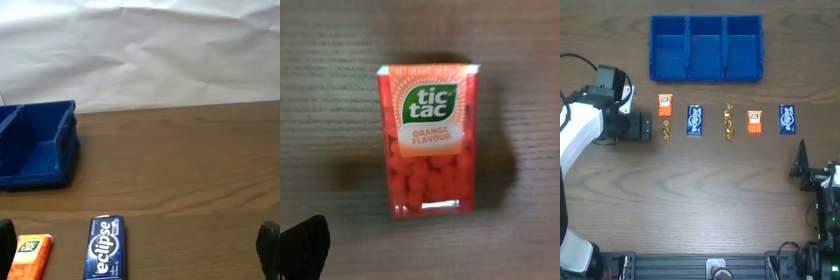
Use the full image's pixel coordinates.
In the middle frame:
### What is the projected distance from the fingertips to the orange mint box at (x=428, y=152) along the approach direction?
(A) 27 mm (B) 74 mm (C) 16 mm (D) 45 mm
C

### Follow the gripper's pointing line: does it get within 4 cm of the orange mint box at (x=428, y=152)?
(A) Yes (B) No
A

